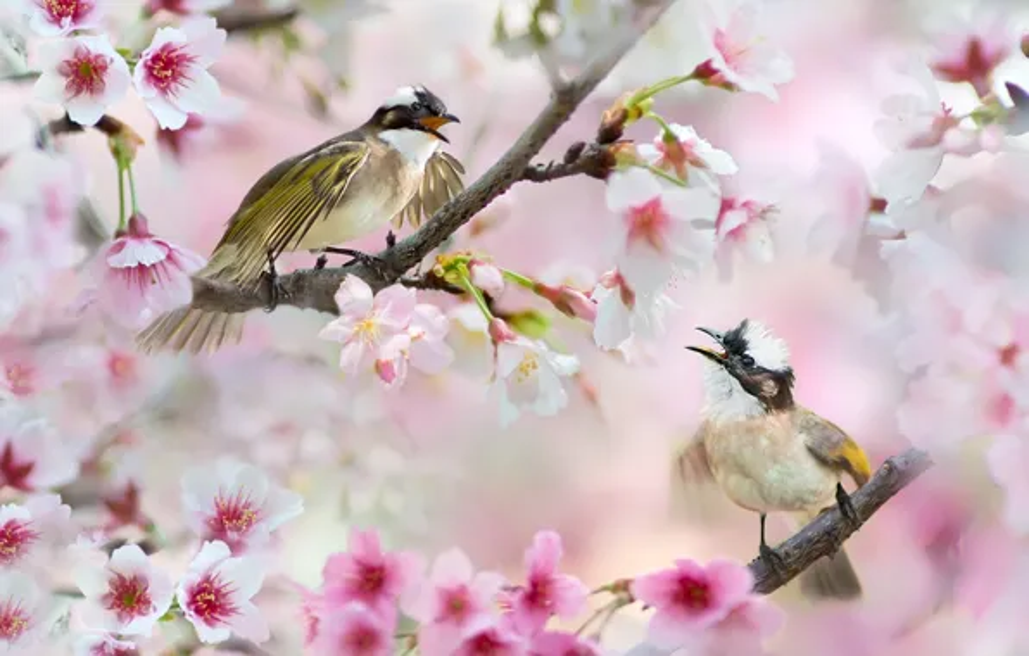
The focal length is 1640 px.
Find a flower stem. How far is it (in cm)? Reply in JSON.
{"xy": [656, 88], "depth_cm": 68.9}
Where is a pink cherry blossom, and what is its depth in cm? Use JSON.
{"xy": [658, 228], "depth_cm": 69.0}
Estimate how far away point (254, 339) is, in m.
0.773
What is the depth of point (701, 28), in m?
0.699
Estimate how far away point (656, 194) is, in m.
0.683
